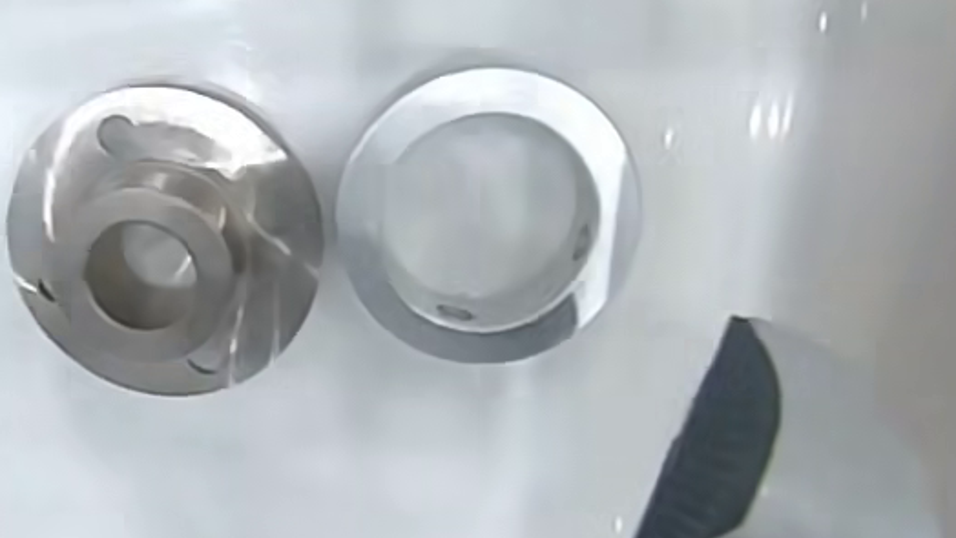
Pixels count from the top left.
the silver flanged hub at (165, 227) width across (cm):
5.7
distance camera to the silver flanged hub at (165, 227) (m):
0.156
